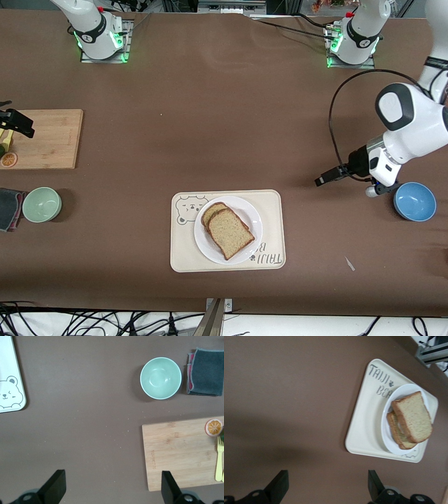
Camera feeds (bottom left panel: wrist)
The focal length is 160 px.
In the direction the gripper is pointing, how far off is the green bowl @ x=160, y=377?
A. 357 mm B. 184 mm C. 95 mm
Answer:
A
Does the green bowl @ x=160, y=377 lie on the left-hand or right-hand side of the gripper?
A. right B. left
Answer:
A
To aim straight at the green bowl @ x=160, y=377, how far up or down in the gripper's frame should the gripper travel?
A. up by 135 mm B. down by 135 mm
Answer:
A
